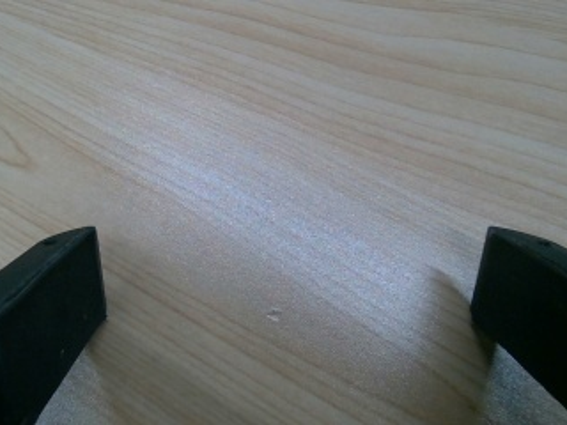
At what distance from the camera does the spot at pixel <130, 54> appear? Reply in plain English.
It's 13.5 centimetres away.
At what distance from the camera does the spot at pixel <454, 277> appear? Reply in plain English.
It's 10.4 centimetres away.
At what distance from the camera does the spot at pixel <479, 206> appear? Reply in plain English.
It's 11.4 centimetres away.
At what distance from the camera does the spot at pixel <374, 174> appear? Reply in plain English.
It's 11.7 centimetres away.
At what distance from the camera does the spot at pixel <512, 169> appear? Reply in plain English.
It's 12.1 centimetres away.
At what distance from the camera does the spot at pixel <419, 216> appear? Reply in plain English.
It's 11.2 centimetres away.
